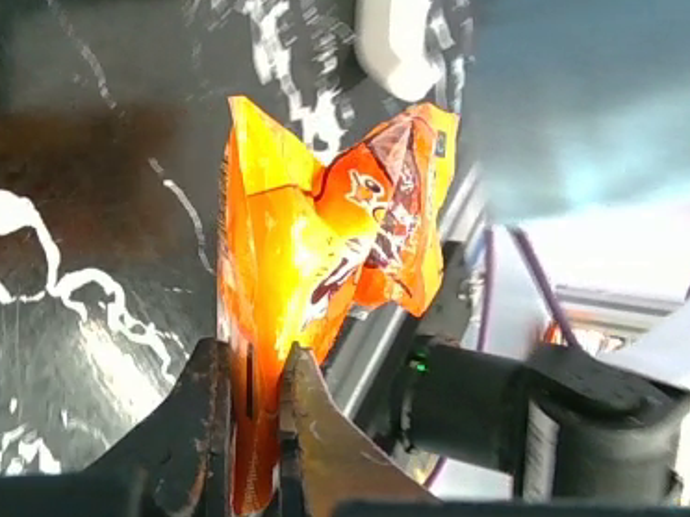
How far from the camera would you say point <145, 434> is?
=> ~9.2 cm
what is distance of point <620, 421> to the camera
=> ~34.5 cm
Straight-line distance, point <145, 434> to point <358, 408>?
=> ~30.1 cm
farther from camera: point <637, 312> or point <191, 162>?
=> point <637, 312>
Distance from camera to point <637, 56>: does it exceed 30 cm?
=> no
